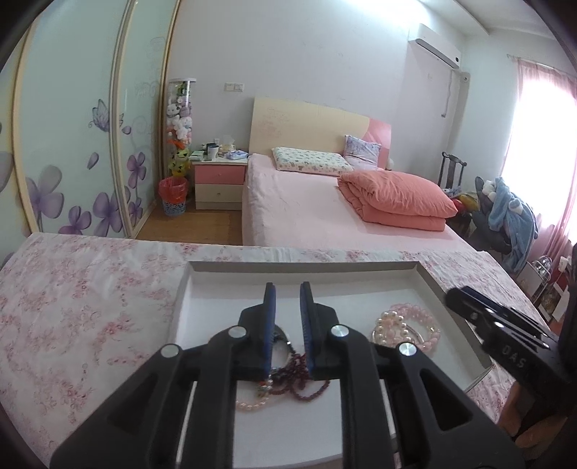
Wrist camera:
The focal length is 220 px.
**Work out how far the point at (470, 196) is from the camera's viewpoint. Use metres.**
Around 1.67 m.

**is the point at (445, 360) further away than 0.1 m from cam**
Yes.

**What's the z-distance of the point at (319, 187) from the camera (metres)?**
Around 1.50 m.

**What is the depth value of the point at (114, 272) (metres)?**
Around 0.23 m.

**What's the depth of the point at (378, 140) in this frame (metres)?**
Around 2.10 m.

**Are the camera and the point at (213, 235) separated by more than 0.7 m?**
Yes.

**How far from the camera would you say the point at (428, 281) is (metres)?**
Around 0.28 m.

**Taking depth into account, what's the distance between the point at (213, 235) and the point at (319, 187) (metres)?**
Around 0.86 m.

